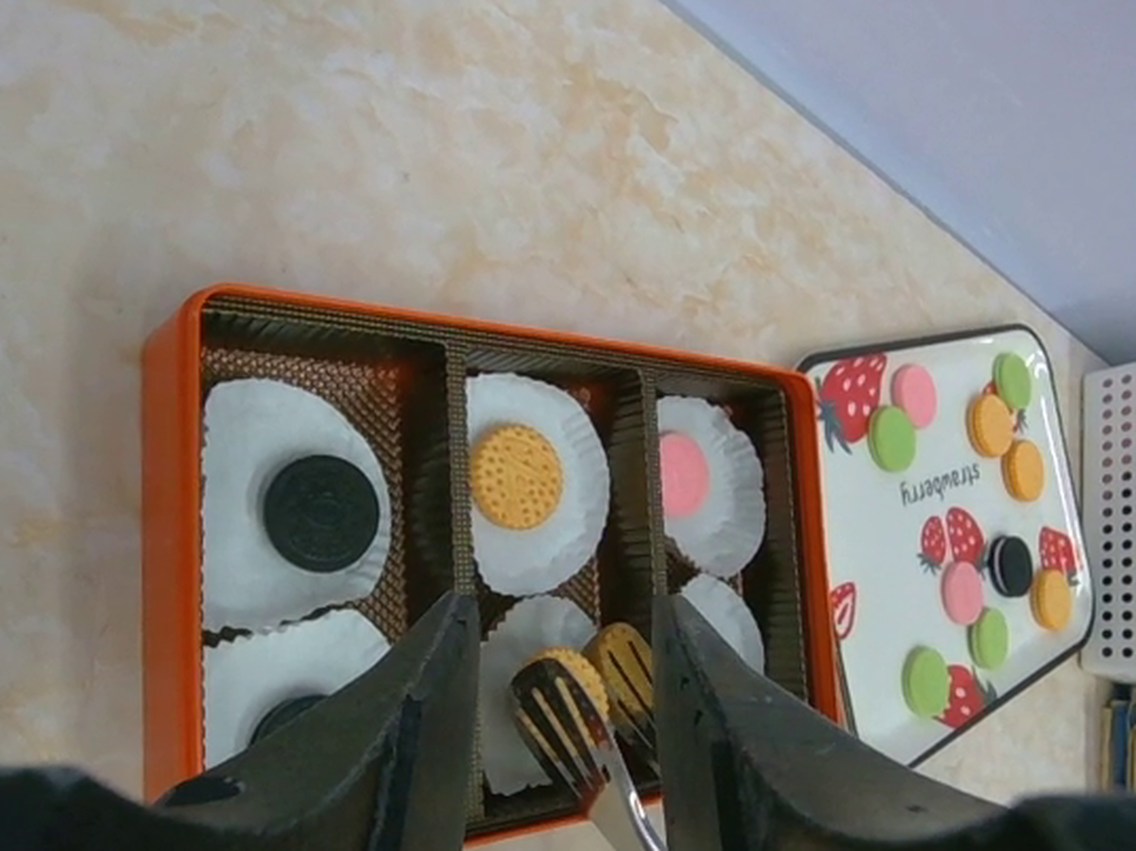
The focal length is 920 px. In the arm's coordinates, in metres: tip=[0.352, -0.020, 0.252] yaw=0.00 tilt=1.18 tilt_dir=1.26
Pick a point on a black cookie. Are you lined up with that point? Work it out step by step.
Black cookie: pixel (320, 504)
Where the gripper would land if lowered vertically: (175, 648)
Gap right in the picture ~ 0.046 m
Gap up in the picture ~ 0.057 m
Picture right, in the arm's axes = (cos(yaw), sin(yaw)) = (cos(0.00), sin(0.00)) = (1.000, 0.000)
Picture up, in the arm's axes = (-sin(yaw), cos(yaw)) = (0.000, 1.000)
Move = gap right * picture right + gap up * picture up = 0.046 * (1.000, 0.000) + 0.057 * (0.000, 1.000) = (0.046, 0.057) m
Target = tip + move = (0.352, -0.020) + (0.046, 0.057) = (0.398, 0.037) m
Distance to move = sqrt(0.046**2 + 0.057**2) = 0.073 m
Lined up (within 0.02 m)? 0.073 >= 0.02, so no
